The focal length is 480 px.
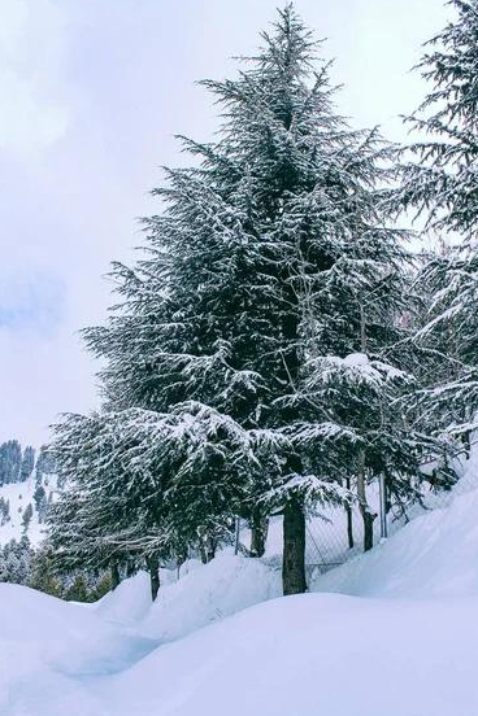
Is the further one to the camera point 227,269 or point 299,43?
point 299,43

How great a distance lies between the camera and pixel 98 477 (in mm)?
8451

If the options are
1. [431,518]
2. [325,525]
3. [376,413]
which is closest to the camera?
[431,518]

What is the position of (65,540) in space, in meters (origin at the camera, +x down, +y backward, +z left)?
(8.10, -21.24, 7.70)

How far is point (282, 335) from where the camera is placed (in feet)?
29.5

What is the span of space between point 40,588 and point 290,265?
1769 inches

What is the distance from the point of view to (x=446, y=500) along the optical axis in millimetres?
8867

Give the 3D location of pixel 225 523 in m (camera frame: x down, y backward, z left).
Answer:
(4.49, -13.02, 0.37)

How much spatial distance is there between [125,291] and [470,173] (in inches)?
221

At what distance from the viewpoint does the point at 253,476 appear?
741 centimetres

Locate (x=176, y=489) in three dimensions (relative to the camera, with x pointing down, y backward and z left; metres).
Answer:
(2.05, -7.47, 0.98)

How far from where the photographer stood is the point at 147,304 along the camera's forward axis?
326 inches

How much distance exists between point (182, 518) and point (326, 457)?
2.63 m

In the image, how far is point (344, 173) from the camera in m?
8.47

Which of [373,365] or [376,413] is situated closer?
[373,365]

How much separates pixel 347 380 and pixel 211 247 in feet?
11.2

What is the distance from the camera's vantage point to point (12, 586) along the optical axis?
5.77 m

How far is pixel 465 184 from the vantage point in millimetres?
6987

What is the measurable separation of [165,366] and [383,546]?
435 centimetres

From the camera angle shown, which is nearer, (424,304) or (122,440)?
(122,440)

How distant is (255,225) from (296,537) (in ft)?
17.3

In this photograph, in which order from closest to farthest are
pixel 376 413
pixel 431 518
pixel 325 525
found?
pixel 431 518, pixel 376 413, pixel 325 525

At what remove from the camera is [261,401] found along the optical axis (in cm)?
799
